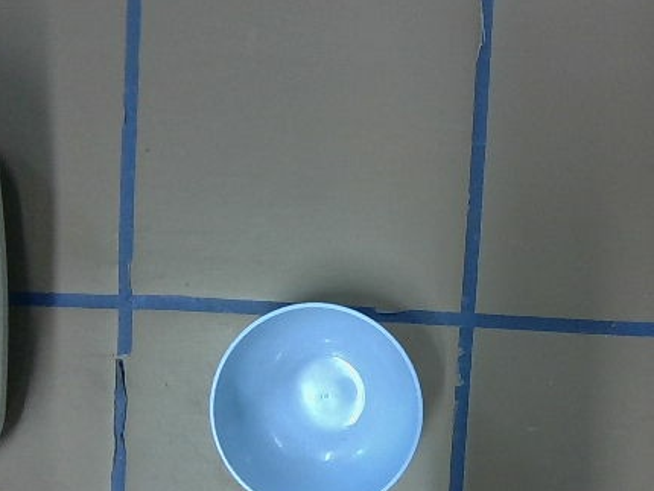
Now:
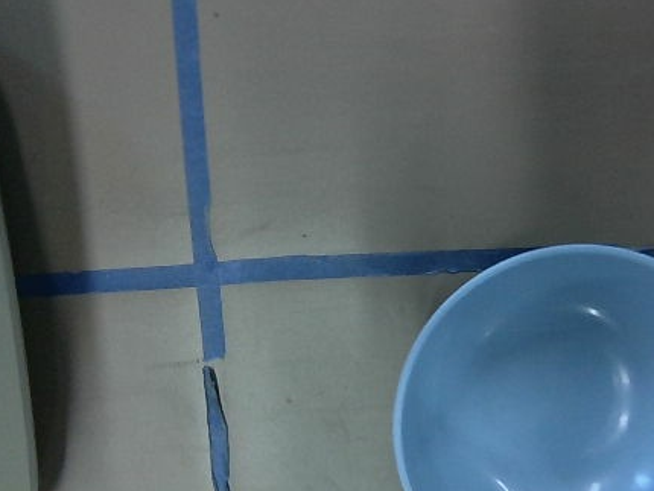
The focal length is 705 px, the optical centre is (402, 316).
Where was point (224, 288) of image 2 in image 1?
[135, 311]
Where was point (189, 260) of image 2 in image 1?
[115, 292]
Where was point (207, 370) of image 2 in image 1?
[118, 361]
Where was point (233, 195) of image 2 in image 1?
[146, 255]
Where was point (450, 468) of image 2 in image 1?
[254, 433]
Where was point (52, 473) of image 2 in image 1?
[14, 417]
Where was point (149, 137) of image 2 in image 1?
[100, 216]
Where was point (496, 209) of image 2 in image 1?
[303, 279]
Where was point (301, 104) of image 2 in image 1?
[192, 205]
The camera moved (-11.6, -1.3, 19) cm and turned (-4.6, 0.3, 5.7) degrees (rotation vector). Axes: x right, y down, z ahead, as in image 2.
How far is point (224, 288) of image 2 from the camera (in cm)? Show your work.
Same point in image 1: (135, 311)
Lens distortion: small
Corrected for the turn = (135, 311) rotated by (4.6, -0.3, -5.7) degrees = (128, 281)
Parallax in x = 128 - 224 = -96 px
Pixels from centre = 128 - 402 = -274 px
Depth = (focal length * move right - pixels from centre * move ahead) / parallax = (705 * (-11.6) - (-274) * 19) / (-96) = (-8178 - (-5206)) / (-96) = -2972 / (-96) = 31.0 cm
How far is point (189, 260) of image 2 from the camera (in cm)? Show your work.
Same point in image 1: (115, 292)
Lens distortion: small
Corrected for the turn = (115, 292) rotated by (4.6, -0.3, -5.7) degrees = (106, 264)
Parallax in x = 106 - 189 = -83 px
Pixels from centre = 106 - 402 = -296 px
Depth = (focal length * move right - pixels from centre * move ahead) / parallax = (705 * (-11.6) - (-296) * 19) / (-83) = (-8178 - (-5624)) / (-83) = -2554 / (-83) = 30.8 cm
